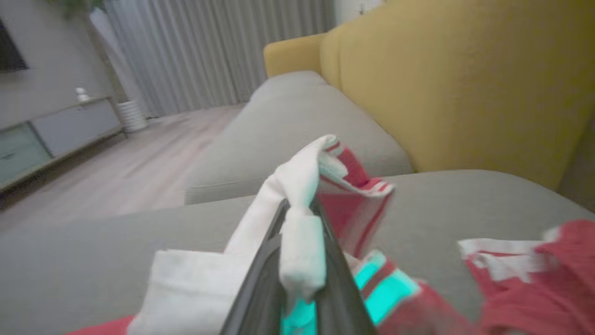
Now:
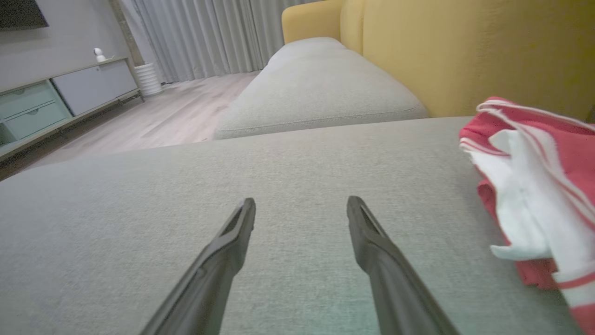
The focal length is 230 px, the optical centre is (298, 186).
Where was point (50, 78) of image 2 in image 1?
[28, 121]
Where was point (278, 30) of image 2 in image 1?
[261, 63]
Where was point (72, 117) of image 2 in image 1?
[51, 159]
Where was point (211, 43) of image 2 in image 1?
[196, 77]
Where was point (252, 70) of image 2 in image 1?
[237, 102]
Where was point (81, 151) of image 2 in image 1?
[57, 196]
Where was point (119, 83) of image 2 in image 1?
[101, 122]
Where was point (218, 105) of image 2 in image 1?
[203, 140]
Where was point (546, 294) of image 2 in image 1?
out of view
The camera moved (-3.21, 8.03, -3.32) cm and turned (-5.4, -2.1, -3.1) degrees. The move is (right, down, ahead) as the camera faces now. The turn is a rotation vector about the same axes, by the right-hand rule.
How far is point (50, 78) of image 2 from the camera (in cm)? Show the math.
Match in image 1: (28, 121)
Lens distortion: too large to triangulate
Depth ≈ 162.3 cm
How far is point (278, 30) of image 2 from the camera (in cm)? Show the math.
Match in image 1: (261, 63)
Lens distortion: small
With the camera's turn undone = (261, 63) rotated by (5.4, 2.1, 3.1) degrees = (275, 33)
Shift in x = 275 - 278 = -3 px, too small to triangulate
Depth ≈ 301.9 cm
